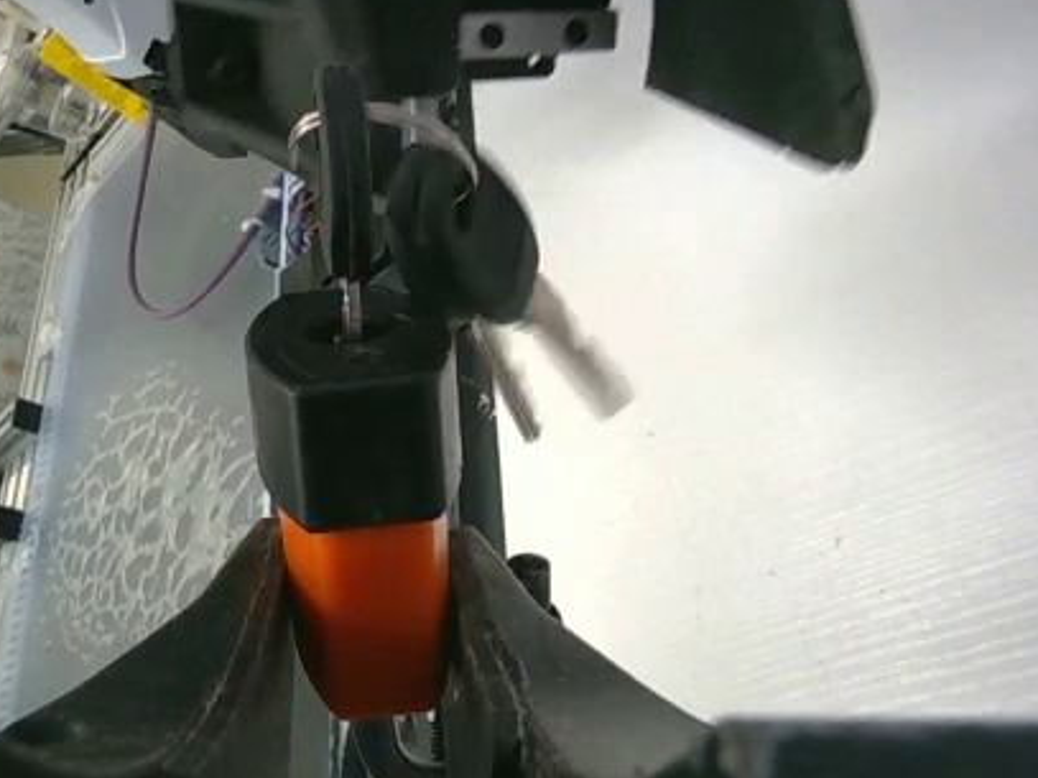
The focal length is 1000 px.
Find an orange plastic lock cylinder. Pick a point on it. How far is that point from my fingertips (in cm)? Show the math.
Where the fingertips would meet: pixel (374, 552), depth ≈ 14.9 cm
Orange plastic lock cylinder: pixel (373, 587), depth ≈ 11.7 cm
Forward = object depth - fingertip depth = 11.7 - 14.9 = -3.2 cm
Right of the fingertips ≈ 0.0 cm
Down from the fingertips ≈ 0.0 cm
Straight-line distance = √(forward² + right² + down²) = √((-3.2)² + 0.0² + 0.0²) = 3.2 cm
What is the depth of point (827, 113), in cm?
15.7
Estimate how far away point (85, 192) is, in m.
1.021
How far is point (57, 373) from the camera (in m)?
0.915
